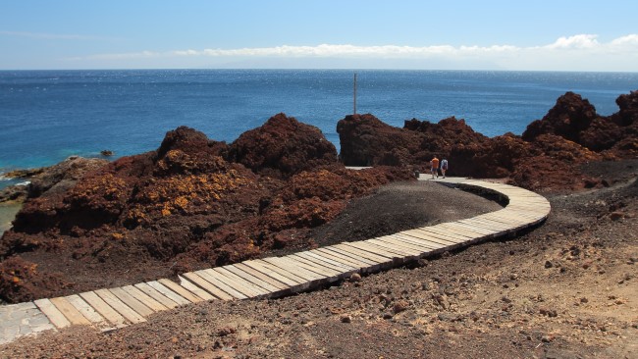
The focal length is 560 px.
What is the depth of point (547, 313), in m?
5.94
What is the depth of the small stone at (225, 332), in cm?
568.8
